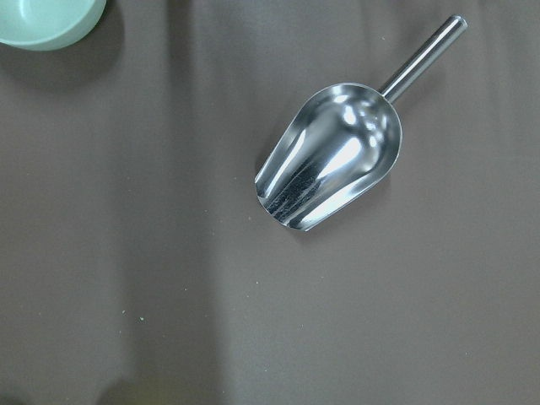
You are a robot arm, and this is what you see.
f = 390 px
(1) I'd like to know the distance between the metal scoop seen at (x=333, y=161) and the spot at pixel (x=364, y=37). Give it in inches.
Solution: 5.3 inches
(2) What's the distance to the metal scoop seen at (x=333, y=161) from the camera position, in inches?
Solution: 14.0 inches
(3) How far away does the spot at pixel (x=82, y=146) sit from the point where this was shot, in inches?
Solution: 15.1 inches
